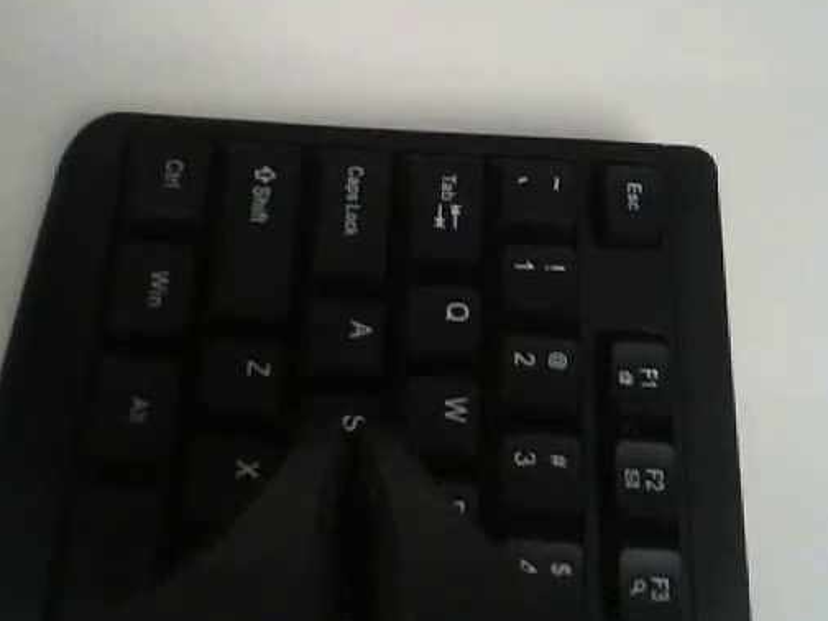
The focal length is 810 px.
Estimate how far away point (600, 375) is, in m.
0.156
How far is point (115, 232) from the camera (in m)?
0.165
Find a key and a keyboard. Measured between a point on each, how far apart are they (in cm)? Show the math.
Key: at (253, 278), depth ≈ 15.9 cm
Keyboard: at (506, 298), depth ≈ 15.8 cm
Difference across the image ≈ 5.0 cm
Depth difference = 15.9 - 15.8 = 0.1 cm
Straight-line distance = √(difference across the image² + depth difference²) = √(5.0² + 0.1²) = 5.0 cm
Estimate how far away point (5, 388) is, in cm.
15.8
